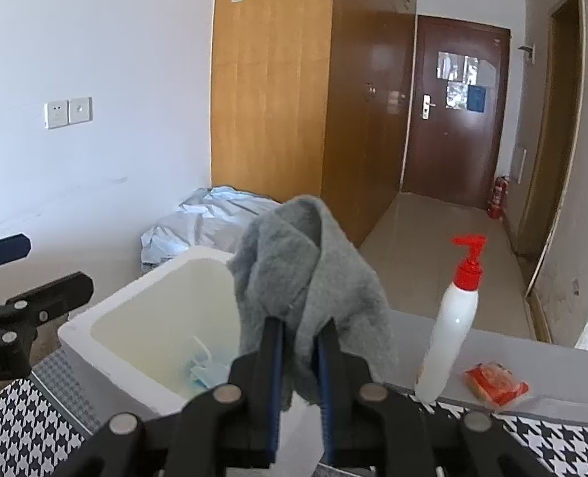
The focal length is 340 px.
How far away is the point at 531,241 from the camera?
7.476ft

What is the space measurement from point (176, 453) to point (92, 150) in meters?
1.234

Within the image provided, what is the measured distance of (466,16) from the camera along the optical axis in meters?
2.680

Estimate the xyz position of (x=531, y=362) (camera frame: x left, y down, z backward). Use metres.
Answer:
(-0.345, 0.180, -0.385)

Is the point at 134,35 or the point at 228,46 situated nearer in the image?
the point at 134,35

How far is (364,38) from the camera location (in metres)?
1.557

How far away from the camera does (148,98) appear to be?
1180mm

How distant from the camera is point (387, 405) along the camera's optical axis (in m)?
0.068

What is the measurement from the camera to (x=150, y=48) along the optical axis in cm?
109.9

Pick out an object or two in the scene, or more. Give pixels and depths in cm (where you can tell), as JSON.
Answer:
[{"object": "houndstooth table cover", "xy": [577, 457]}, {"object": "foam box", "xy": [114, 340], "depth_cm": 23.0}, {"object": "red packet", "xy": [496, 384], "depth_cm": 33.4}, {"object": "grey cloth", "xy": [309, 273], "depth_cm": 11.0}]

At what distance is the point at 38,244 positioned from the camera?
35.49 inches

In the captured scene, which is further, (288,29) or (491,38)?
(491,38)

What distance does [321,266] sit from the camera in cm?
11.0

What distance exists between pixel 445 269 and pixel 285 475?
224.8cm

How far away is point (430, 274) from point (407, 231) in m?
0.685

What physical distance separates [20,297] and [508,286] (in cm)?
244.0

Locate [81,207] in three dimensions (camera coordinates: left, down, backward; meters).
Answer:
(0.748, -0.108, -1.035)
